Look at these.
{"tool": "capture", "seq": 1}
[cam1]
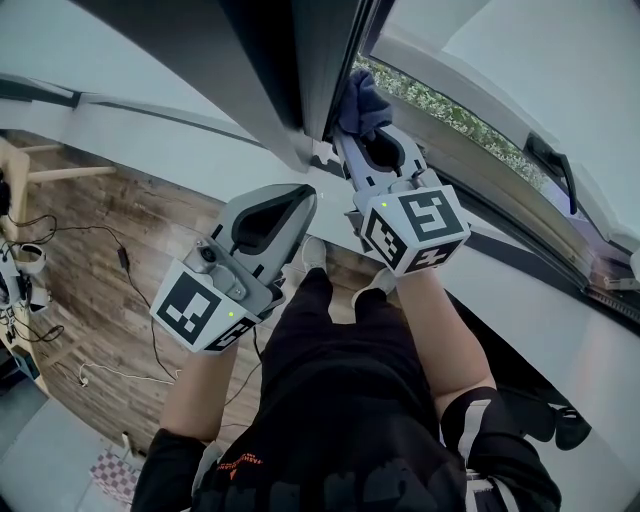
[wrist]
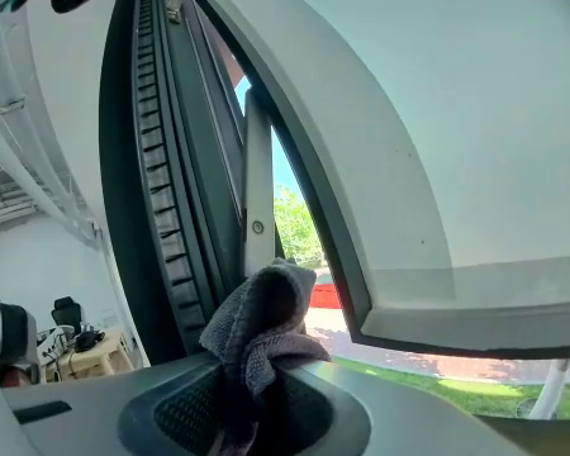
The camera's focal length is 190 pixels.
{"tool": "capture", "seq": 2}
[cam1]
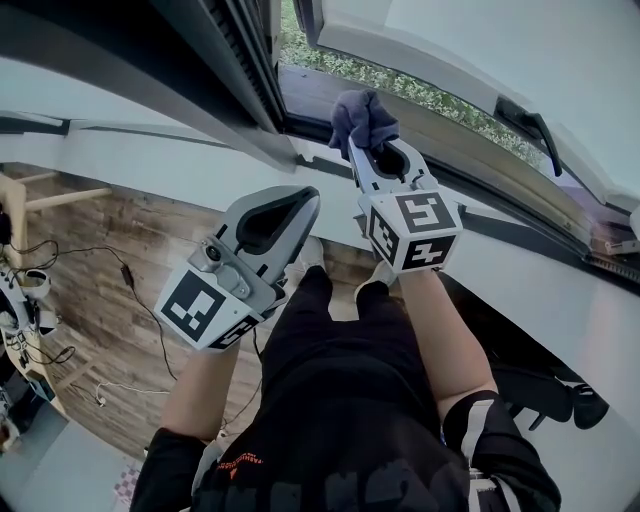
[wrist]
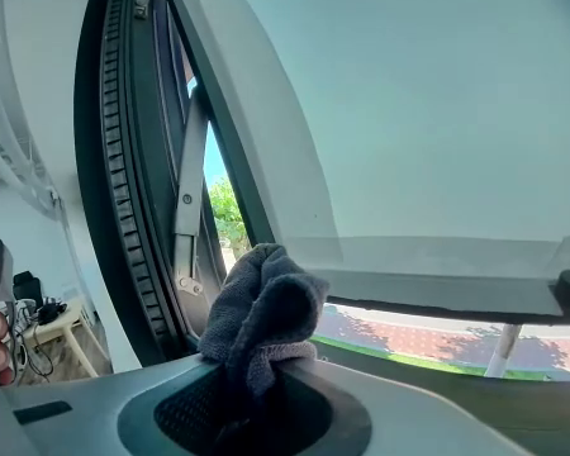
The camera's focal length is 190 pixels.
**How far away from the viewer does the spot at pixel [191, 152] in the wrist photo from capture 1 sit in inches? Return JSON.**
{"estimate_in": 4.6}

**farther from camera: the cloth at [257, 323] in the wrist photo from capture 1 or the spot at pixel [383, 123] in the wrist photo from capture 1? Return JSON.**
{"estimate": "spot at pixel [383, 123] in the wrist photo from capture 1"}

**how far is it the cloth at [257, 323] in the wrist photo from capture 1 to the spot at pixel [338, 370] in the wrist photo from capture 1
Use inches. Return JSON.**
{"estimate_in": 1.6}

